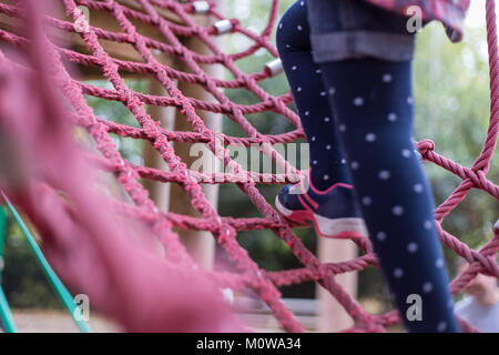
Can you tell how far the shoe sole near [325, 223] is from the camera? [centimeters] 141
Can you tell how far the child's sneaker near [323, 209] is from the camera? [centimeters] 140
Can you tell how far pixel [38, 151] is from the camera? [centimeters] 98
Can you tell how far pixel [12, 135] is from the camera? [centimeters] 99
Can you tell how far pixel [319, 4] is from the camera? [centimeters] 117
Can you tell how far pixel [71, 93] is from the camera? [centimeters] 152
